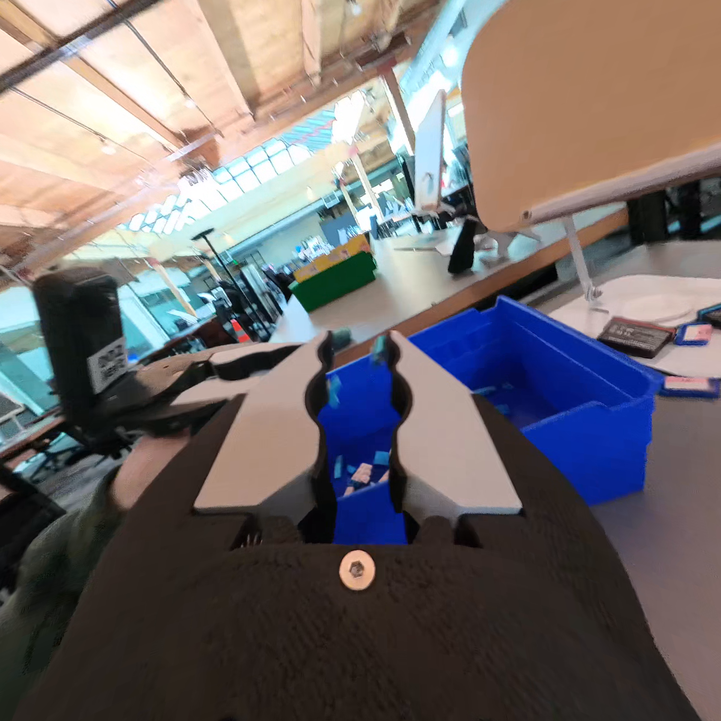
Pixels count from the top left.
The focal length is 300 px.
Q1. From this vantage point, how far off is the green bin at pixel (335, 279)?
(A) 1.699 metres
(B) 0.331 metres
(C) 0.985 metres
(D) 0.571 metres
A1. C

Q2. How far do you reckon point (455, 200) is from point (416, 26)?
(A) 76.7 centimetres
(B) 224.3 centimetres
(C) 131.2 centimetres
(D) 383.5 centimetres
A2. D

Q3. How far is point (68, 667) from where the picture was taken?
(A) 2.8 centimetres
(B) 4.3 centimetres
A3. B

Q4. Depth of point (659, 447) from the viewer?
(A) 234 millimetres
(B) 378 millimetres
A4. A

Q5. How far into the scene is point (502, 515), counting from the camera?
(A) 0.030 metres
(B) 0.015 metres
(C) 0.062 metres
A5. C

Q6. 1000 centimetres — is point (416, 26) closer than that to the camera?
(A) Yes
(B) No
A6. A

